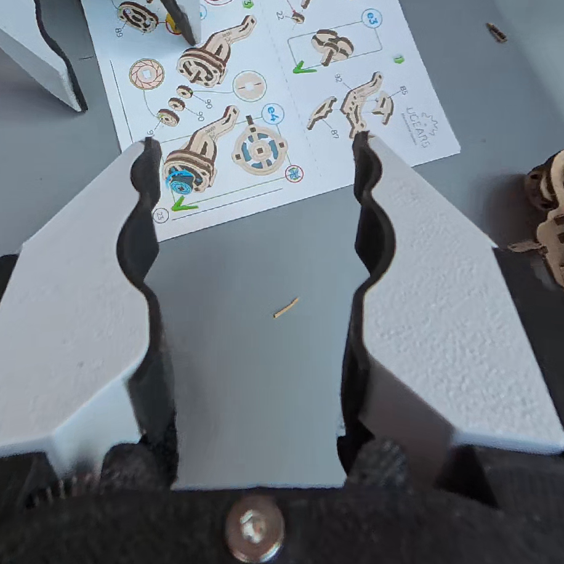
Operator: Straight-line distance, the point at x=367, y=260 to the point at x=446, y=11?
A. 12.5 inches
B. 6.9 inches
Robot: B
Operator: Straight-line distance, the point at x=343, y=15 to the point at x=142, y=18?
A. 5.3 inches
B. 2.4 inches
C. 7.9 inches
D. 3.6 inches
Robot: D
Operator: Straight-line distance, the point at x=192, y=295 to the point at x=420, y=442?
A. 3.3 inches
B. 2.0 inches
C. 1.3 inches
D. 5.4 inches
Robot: D
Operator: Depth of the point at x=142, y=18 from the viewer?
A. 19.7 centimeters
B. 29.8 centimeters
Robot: A
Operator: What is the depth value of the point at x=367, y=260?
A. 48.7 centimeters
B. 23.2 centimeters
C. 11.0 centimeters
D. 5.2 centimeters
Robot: C
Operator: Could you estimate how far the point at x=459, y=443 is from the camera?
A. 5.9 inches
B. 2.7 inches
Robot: B
